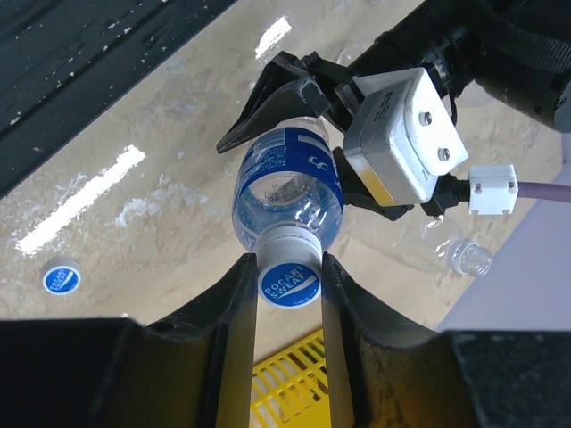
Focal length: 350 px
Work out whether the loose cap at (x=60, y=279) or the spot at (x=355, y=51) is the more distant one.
The spot at (x=355, y=51)

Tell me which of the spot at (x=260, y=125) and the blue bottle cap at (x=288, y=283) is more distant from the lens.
The spot at (x=260, y=125)

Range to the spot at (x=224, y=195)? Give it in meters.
0.386 metres

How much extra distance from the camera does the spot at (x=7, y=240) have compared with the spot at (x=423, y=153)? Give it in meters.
0.151 metres

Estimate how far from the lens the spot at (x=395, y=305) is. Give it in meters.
0.632 metres

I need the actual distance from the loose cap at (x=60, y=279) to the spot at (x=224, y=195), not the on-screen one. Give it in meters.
0.173 metres

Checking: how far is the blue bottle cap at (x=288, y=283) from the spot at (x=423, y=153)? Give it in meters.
0.075 metres

